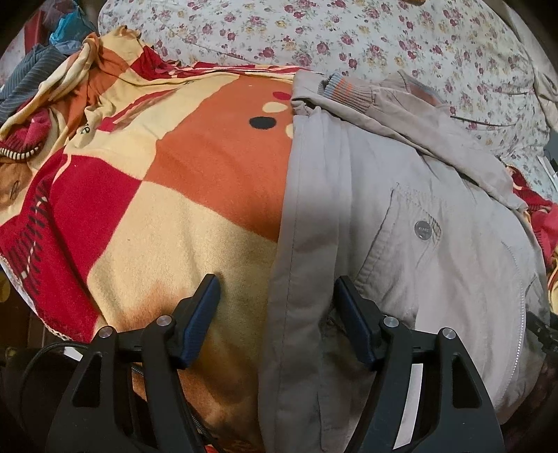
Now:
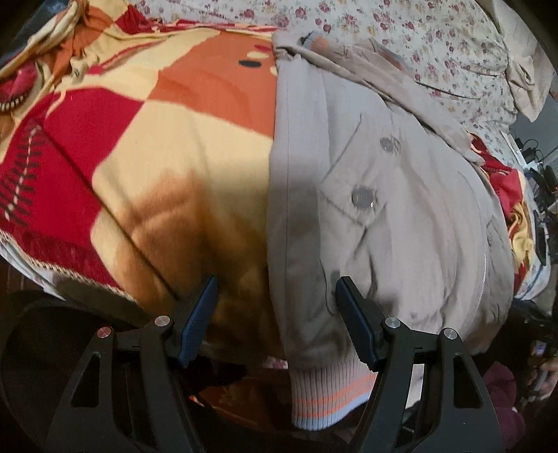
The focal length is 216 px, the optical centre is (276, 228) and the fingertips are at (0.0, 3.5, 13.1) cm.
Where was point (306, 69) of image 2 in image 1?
[326, 128]
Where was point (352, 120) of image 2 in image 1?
[381, 201]
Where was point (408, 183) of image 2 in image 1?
[444, 280]
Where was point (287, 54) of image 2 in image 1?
[305, 106]
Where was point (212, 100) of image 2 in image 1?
[211, 184]
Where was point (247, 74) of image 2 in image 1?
[257, 139]
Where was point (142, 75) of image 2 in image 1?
[142, 144]
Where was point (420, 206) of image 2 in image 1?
[454, 307]
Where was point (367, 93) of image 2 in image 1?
[401, 153]
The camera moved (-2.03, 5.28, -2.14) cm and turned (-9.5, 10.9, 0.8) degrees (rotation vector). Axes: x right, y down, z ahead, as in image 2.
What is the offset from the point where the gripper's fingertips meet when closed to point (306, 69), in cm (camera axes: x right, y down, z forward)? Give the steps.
Match in image 1: (326, 128)
Lens distortion: too large to triangulate
Depth by eye ≈ 17.9 cm
Right of the camera ≈ 3.1 cm
Down from the camera ≈ -16.6 cm
Offset = (right, down, depth) − fingertips = (3.1, -16.6, 17.9) − (0.0, 3.5, 13.1) = (3.1, -20.1, 4.8) cm
Would closing now pinch that exact spot? no
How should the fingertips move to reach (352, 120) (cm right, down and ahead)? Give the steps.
Match in image 1: (381, 201)
Lens distortion: too large to triangulate
Depth by eye ≈ 16.0 cm
Right of the camera ≈ 6.5 cm
Down from the camera ≈ -9.3 cm
Offset = (right, down, depth) − fingertips = (6.5, -9.3, 16.0) − (0.0, 3.5, 13.1) = (6.5, -12.8, 2.9) cm
Would closing now pinch that exact spot? no
